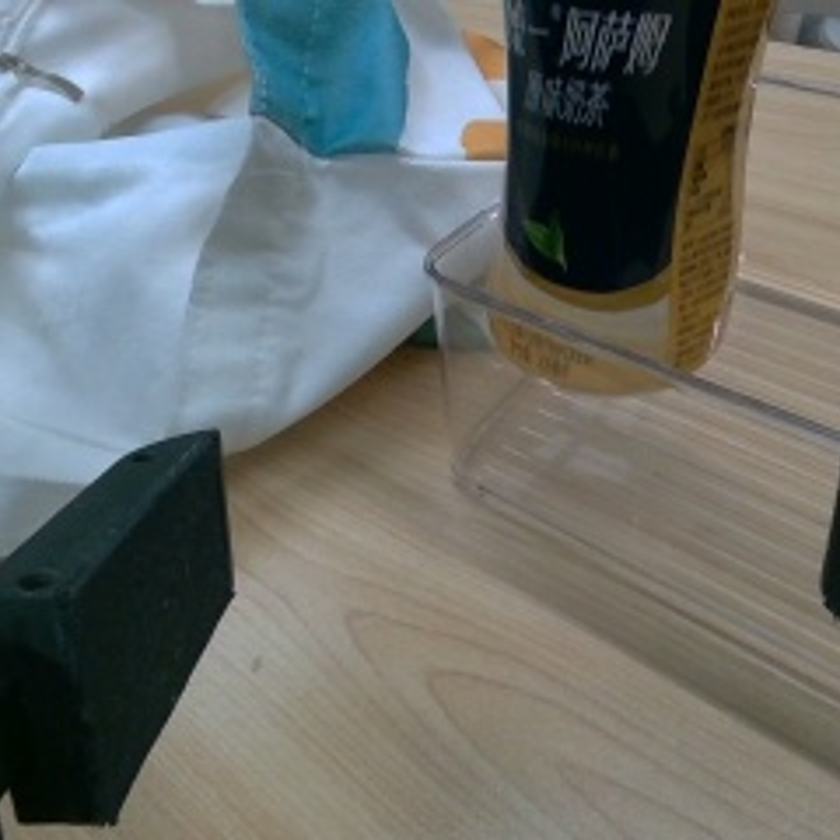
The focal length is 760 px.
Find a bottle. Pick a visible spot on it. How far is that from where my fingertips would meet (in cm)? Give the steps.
Where the fingertips would meet: at (520, 463), depth ≈ 11.2 cm
Bottle: at (628, 68), depth ≈ 14.0 cm
Ahead = object depth − fingertip depth = 14.0 − 11.2 = 2.8 cm
Right of the fingertips ≈ 2.2 cm
Down from the fingertips ≈ -7.1 cm
Distance = √(ahead² + right² + down²) = √(2.8² + 2.2² + (-7.1)²) = 7.9 cm
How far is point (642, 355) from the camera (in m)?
0.178
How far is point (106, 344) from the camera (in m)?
0.264
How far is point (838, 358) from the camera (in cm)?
26.9
